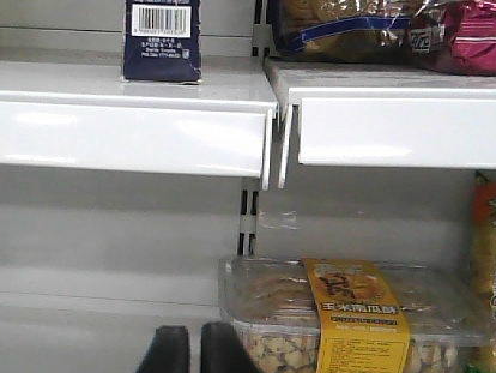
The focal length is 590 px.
What distance along the pointing axis separates the jaws from the cookies at (162, 19) (m)? A rough figure will do.
Around 0.22 m
I'd like to know the vertical offset, gripper frame, from my fingers' line to the cookies at (162, 19). In m, please. A rough figure will do.
0.06 m up
The gripper must shift which way to line up with the cookies at (162, 19), left or right?
Left
